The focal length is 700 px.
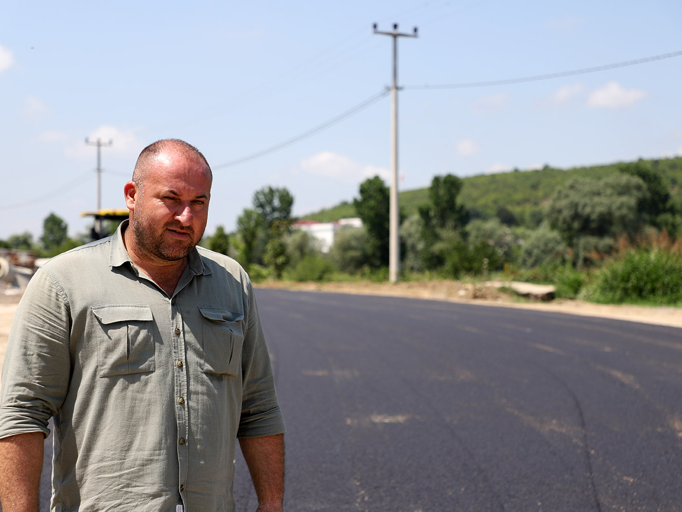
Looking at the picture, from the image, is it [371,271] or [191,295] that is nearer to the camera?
[191,295]

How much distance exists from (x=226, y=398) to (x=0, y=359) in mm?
8210

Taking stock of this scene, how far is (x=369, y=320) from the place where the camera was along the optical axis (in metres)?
15.3

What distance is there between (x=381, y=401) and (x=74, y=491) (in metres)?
5.19

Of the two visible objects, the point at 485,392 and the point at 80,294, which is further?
the point at 485,392

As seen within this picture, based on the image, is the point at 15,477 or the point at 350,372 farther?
the point at 350,372

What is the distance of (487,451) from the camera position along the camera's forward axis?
551cm

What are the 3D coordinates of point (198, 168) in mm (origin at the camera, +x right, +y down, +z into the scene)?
(-490, -302, 2391)

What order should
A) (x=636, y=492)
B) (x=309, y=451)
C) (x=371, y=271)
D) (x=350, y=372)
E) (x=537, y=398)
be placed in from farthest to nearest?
(x=371, y=271)
(x=350, y=372)
(x=537, y=398)
(x=309, y=451)
(x=636, y=492)

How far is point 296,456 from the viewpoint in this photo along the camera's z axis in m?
5.35

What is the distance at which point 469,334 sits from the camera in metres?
12.6

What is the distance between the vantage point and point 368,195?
5293 cm

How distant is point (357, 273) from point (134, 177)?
47.3m

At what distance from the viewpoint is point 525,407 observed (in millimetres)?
6995

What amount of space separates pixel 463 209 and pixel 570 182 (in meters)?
7.86

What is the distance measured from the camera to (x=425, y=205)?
51.4m

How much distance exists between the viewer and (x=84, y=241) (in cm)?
3059

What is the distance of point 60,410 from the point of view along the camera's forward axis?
7.54 feet

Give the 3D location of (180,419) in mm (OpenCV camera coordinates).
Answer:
(-529, 538, 2290)

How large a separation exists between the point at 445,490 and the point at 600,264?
66.0 feet

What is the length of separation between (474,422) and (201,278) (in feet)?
14.9

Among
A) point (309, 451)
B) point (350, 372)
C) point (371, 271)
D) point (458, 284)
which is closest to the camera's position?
point (309, 451)

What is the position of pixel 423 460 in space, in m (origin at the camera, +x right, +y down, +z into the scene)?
(0.63, 1.56, 5.31)
